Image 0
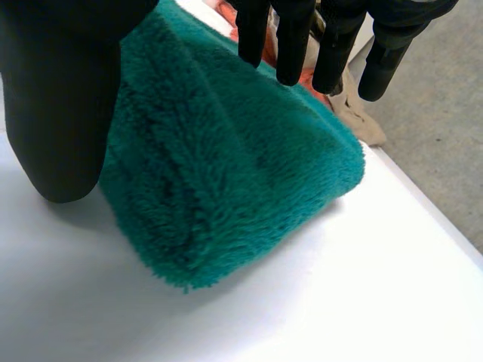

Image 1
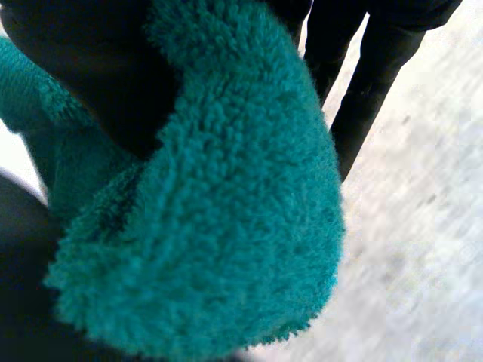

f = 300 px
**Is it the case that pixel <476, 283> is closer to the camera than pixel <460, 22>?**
yes

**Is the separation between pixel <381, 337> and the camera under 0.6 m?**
yes

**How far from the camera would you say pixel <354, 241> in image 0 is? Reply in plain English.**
0.220 m or so.

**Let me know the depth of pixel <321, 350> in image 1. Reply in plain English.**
0.442 m.

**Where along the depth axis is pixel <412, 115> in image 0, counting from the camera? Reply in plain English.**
It's 0.716 m away.

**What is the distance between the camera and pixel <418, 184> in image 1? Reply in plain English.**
Pixel <418, 184> in image 1 sits about 0.466 m away.

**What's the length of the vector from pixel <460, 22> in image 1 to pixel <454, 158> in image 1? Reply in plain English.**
They're about 0.244 m apart.

